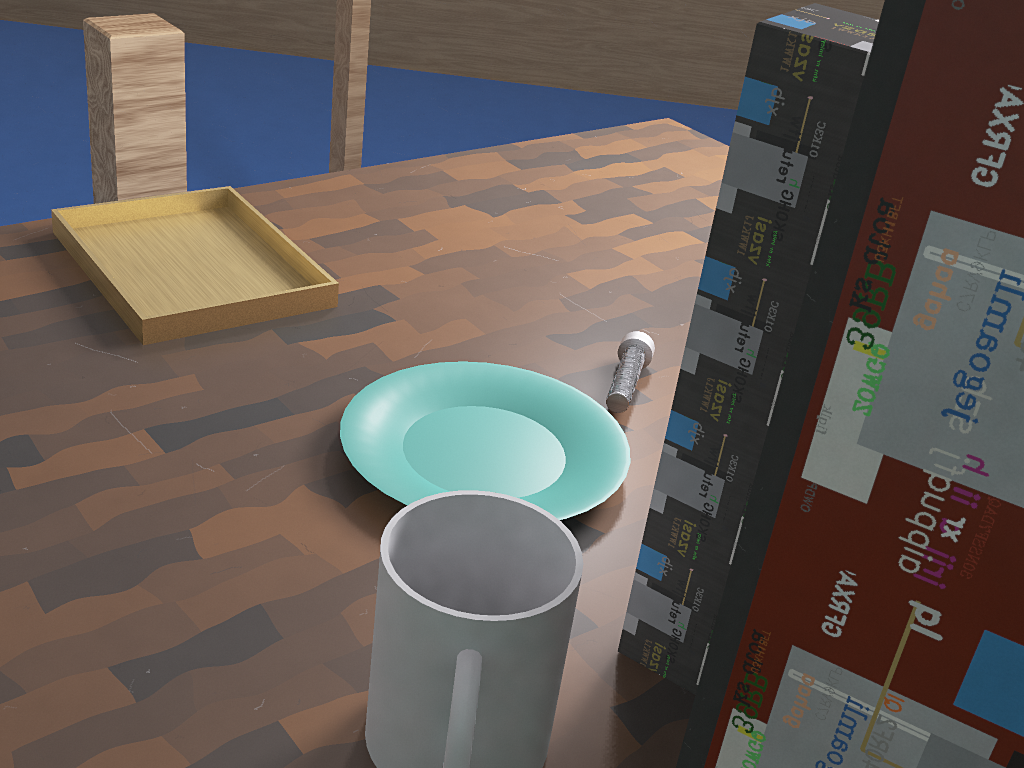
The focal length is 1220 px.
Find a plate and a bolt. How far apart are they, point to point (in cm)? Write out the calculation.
Plate: at (485, 437), depth ≈ 76.3 cm
Bolt: at (629, 369), depth ≈ 82.6 cm
Difference across the image ≈ 10.5 cm
Depth difference = 82.6 - 76.3 = 6.3 cm
Total distance = √(difference across the image² + depth difference²) = √(10.5² + 6.3²) = 12.2 cm
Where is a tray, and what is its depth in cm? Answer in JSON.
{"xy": [191, 263], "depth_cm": 91.9}
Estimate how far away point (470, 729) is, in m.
0.46
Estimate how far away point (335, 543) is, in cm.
66.4
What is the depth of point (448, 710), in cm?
49.4
